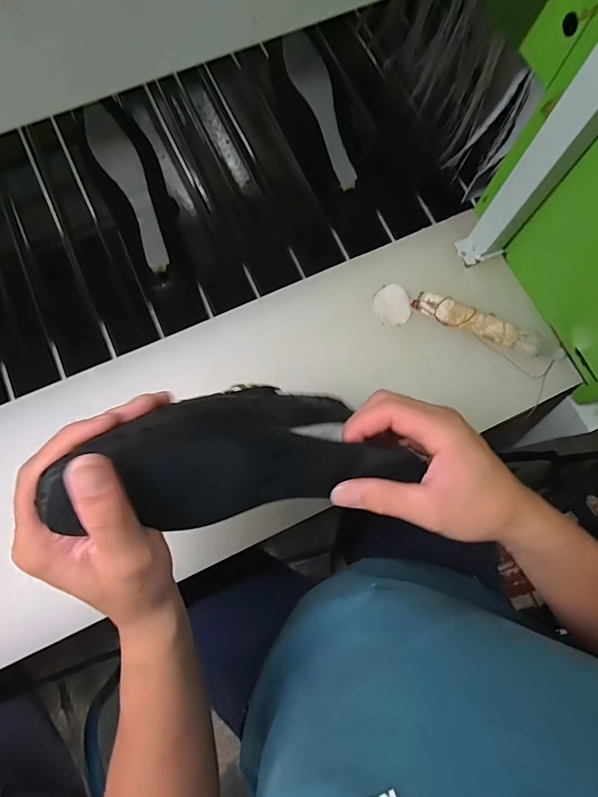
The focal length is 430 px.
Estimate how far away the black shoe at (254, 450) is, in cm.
29.7
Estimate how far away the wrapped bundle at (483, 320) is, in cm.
47.1
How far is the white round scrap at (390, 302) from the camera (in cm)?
47.7
